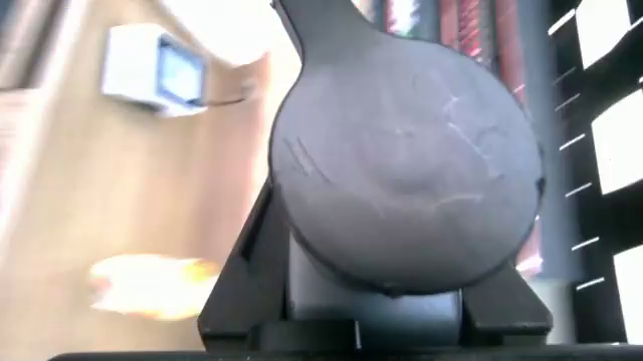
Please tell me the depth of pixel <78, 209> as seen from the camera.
39.8 cm

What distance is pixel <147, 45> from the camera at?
42.8 cm

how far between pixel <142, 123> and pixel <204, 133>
15.2 cm

